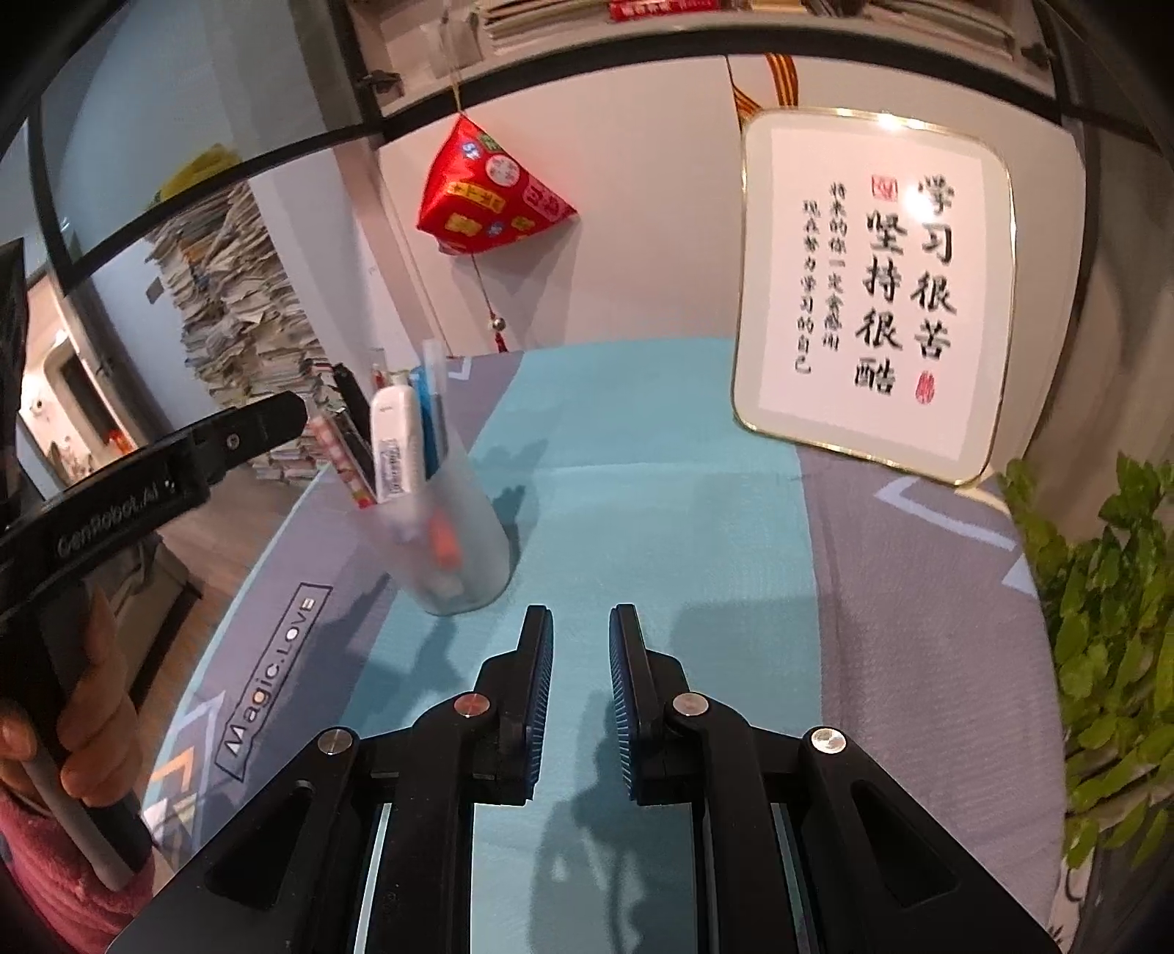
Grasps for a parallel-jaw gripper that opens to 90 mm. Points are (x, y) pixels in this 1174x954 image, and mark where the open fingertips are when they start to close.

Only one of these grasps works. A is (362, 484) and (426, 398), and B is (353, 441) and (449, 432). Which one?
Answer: B

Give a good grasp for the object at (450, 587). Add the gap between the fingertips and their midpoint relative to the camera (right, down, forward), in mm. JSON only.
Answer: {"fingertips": [[354, 437], [461, 420]], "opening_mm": 69, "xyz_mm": [-91, -37, 214]}

